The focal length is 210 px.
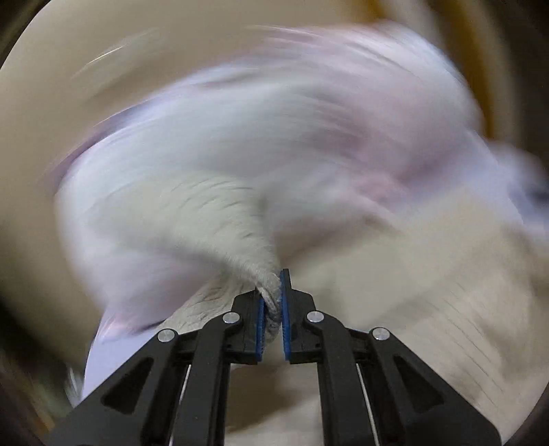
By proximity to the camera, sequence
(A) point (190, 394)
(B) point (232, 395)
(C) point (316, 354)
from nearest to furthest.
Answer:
(A) point (190, 394), (C) point (316, 354), (B) point (232, 395)

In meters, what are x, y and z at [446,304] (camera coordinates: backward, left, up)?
(-0.132, -0.157, -0.075)

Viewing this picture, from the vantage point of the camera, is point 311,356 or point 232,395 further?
point 232,395

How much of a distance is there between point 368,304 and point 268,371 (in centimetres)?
10.9

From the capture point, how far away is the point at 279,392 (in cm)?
12.9

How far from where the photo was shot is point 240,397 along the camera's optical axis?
13.2 centimetres

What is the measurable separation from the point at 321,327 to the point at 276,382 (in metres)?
0.121

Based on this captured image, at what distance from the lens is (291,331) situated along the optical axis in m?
0.069

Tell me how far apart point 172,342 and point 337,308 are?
0.162m

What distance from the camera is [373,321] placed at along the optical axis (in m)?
0.155

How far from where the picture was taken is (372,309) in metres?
0.165

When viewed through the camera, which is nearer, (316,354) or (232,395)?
(316,354)

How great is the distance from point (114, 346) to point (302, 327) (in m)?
0.316

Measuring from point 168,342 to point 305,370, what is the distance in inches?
5.21

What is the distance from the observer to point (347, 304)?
0.180m

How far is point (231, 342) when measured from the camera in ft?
0.205

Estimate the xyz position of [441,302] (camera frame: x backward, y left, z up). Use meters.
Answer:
(-0.135, -0.153, -0.074)

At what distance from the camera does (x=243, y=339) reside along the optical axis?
0.212ft

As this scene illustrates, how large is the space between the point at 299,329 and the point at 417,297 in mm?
152

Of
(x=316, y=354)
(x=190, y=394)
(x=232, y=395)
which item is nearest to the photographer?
(x=190, y=394)

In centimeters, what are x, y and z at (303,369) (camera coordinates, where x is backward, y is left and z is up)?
(-14.1, -2.5, -12.2)

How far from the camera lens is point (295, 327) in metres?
0.071
